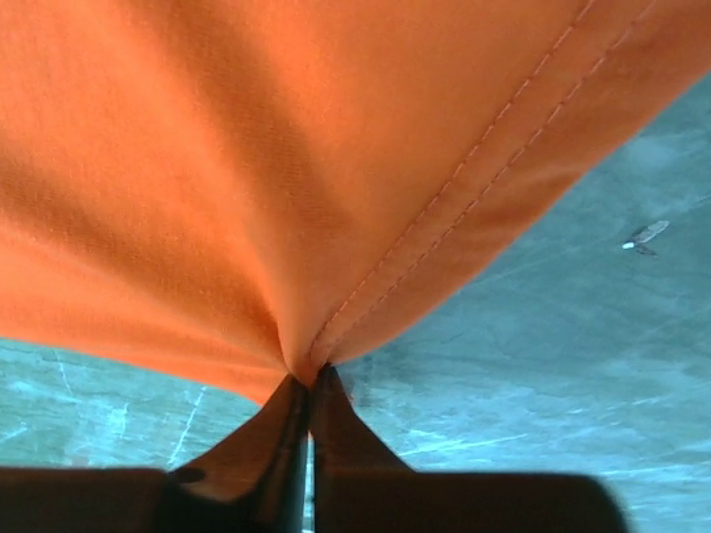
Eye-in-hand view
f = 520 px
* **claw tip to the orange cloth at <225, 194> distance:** 68 mm.
